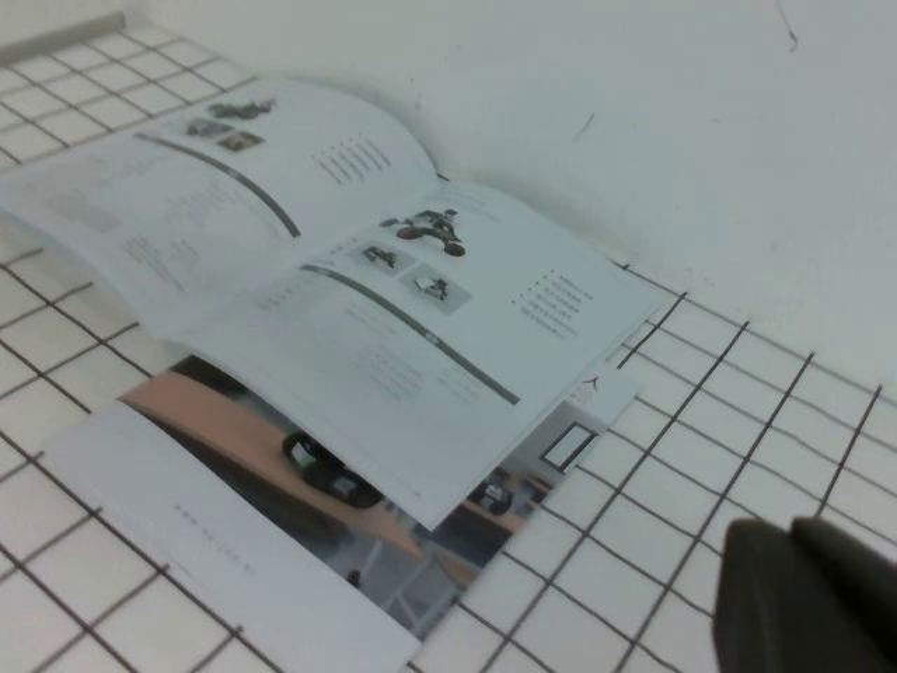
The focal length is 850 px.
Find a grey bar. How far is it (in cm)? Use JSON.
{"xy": [341, 279], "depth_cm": 56.1}
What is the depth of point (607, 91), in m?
0.592
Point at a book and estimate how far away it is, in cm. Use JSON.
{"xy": [275, 227], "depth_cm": 58.7}
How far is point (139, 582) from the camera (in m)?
0.395
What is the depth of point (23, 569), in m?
0.392
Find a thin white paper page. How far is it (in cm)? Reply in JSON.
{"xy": [310, 620], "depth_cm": 39.2}
